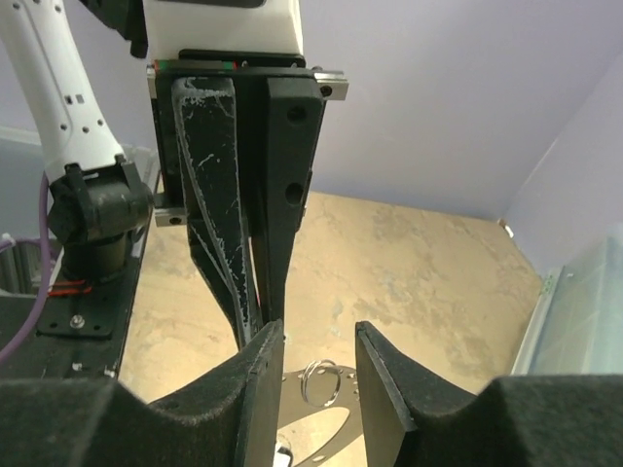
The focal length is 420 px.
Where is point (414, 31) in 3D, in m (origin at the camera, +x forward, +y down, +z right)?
(0.666, -0.320, 0.163)

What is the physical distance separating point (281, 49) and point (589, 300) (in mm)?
429

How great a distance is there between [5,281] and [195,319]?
204 mm

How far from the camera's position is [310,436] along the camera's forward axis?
0.429 metres

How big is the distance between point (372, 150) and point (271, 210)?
2.122 ft

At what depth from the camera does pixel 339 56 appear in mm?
672

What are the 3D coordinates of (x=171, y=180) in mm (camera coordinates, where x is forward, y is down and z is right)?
(198, -25, -65)

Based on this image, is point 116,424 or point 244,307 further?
point 244,307

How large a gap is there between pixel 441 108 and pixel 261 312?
0.683 meters

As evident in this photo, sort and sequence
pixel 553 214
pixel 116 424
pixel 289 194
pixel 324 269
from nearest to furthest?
pixel 116 424, pixel 289 194, pixel 324 269, pixel 553 214

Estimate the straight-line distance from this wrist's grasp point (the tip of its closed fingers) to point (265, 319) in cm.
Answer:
4.3

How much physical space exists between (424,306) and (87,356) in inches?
17.73

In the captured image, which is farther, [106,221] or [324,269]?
[324,269]

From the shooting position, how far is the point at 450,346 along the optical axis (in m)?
0.588

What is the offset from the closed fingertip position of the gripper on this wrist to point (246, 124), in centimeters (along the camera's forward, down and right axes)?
(2.0, -7.1, -2.8)

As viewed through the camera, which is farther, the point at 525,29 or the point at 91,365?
the point at 525,29

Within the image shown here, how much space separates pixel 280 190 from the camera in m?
0.174

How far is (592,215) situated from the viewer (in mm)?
743

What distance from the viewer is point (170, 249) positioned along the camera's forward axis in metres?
0.583

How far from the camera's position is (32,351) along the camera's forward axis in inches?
16.31

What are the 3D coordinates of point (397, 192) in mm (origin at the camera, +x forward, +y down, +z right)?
(863, -84, 177)

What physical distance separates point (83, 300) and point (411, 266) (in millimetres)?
483

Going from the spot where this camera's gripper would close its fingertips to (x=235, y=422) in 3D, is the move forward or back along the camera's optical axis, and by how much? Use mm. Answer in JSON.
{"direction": "back", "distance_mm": 86}

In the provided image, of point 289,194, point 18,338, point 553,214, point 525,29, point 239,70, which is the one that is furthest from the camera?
point 553,214

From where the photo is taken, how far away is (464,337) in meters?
0.611

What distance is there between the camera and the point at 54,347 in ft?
1.390

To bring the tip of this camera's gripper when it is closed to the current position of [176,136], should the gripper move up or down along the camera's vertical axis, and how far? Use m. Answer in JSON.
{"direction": "up", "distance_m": 0.067}
